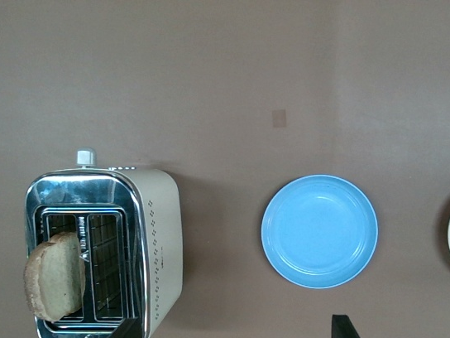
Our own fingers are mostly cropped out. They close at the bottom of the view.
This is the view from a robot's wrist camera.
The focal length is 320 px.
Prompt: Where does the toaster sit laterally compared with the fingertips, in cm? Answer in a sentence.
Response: Seen from the wrist camera, the toaster is offset from the fingertips by 15.8 cm left.

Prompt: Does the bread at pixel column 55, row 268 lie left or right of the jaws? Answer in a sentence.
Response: Compared with the jaws, the bread at pixel column 55, row 268 is off to the left.

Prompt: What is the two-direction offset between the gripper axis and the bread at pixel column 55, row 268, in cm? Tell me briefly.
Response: It's 23.8 cm left and 3.8 cm down.

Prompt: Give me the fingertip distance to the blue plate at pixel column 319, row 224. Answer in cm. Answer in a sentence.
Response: Measured at the fingertips, my distance to the blue plate is 41.4 cm.

